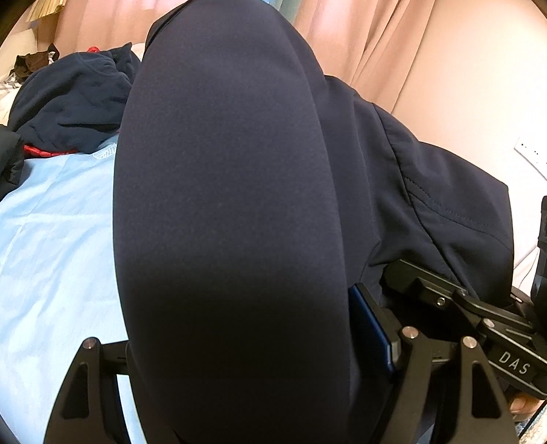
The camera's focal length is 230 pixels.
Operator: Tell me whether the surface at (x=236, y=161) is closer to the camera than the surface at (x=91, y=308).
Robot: Yep
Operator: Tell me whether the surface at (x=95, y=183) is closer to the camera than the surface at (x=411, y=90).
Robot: Yep
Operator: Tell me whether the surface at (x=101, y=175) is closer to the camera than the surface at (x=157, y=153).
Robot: Nope
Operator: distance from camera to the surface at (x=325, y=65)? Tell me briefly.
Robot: 1103 mm, roughly.
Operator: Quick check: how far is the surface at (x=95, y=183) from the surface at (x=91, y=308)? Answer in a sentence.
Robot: I'd say 163 mm.
